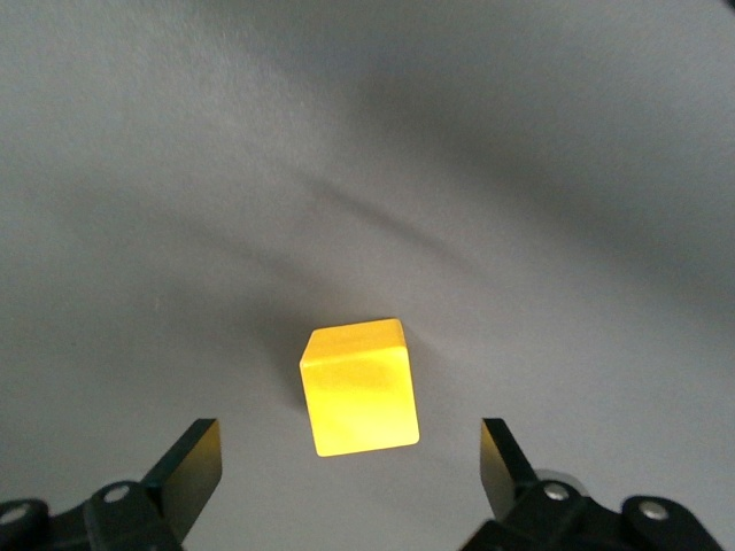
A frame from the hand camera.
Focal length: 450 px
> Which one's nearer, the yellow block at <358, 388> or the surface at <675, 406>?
The yellow block at <358, 388>.
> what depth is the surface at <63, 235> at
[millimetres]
240 millimetres.
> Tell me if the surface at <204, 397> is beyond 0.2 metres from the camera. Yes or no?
Yes.
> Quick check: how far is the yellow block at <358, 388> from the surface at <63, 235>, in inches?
7.1 inches.
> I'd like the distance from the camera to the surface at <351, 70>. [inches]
9.0 inches.
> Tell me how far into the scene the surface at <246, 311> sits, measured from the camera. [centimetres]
25.0 centimetres.
